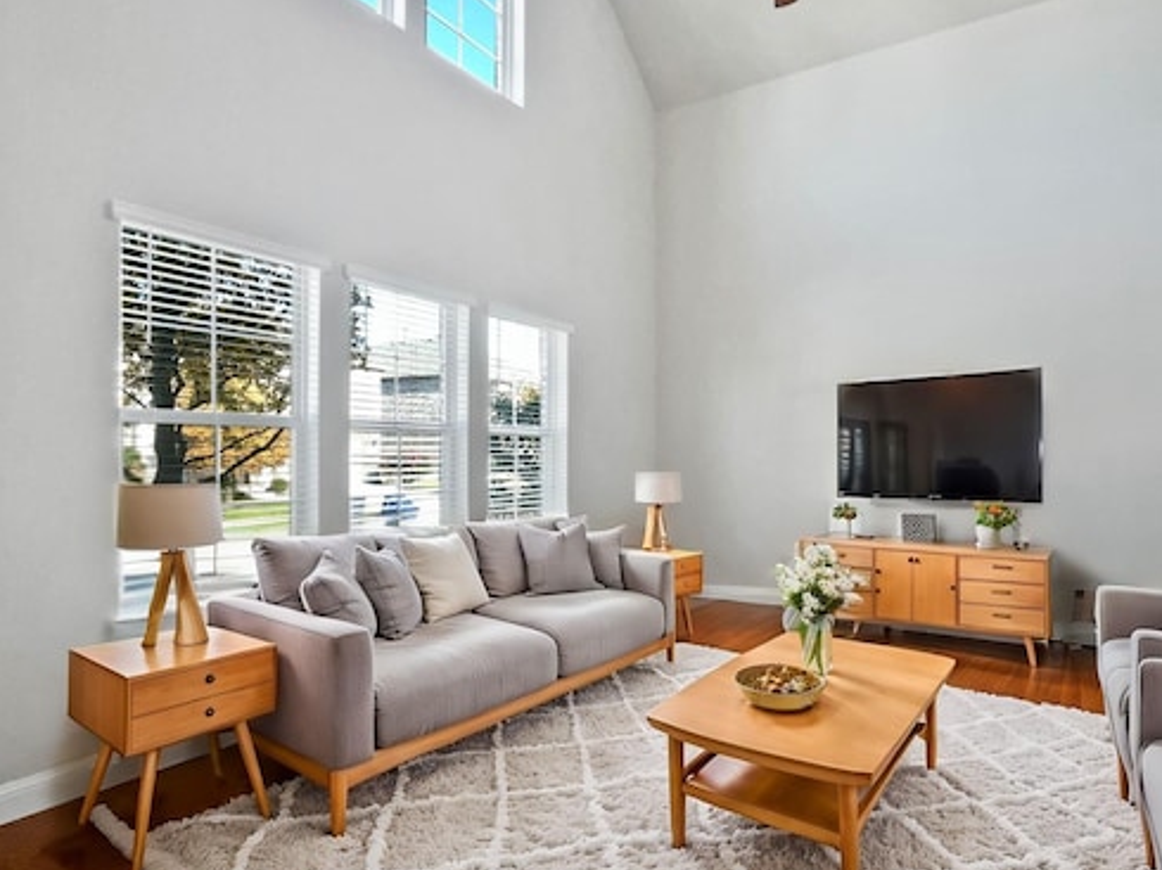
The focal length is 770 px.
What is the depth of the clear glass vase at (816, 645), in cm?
281.1
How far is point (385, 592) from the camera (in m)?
3.283
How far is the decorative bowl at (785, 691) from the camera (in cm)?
260.5
